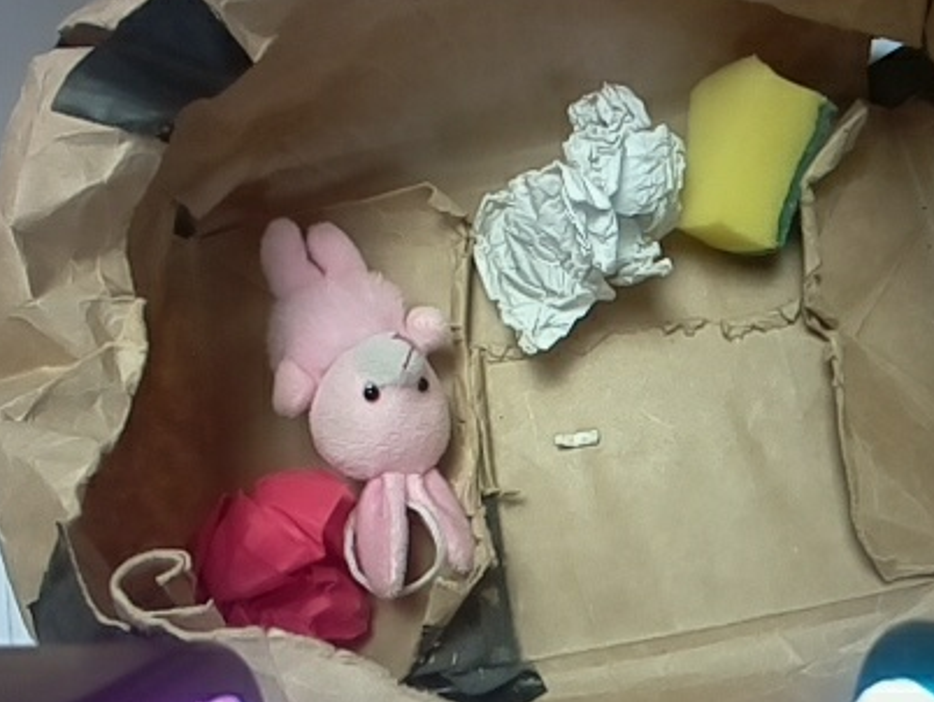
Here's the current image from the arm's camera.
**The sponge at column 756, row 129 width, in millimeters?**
37

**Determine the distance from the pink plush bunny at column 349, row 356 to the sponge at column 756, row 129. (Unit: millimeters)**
133

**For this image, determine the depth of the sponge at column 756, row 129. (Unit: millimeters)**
220

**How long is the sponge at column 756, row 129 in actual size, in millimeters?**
52

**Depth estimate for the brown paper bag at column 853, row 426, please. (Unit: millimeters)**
226

